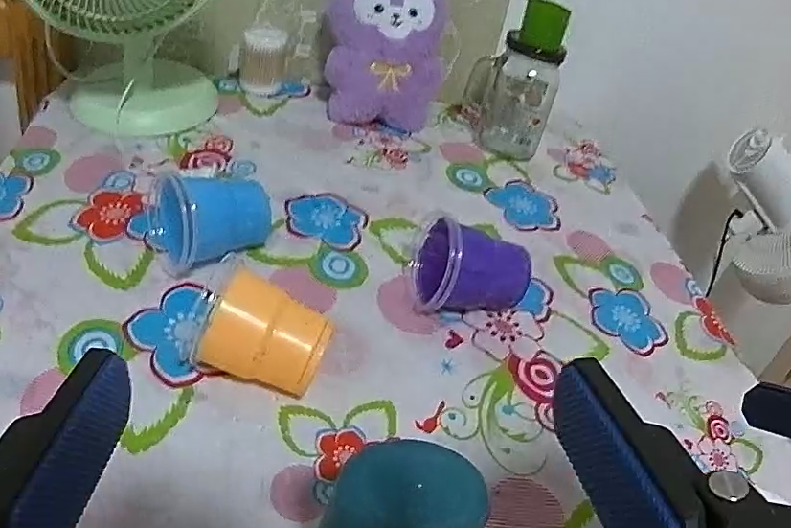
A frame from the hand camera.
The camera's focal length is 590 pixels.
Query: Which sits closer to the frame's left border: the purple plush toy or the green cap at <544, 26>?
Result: the purple plush toy
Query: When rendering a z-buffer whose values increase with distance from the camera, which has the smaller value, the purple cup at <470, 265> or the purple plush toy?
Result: the purple cup
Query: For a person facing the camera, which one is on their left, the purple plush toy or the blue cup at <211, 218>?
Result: the purple plush toy
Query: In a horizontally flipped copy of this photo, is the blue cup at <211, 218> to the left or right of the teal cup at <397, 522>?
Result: right
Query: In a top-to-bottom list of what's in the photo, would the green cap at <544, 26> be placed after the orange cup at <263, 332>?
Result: no
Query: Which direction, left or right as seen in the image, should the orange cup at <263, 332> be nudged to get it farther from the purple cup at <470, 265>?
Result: left
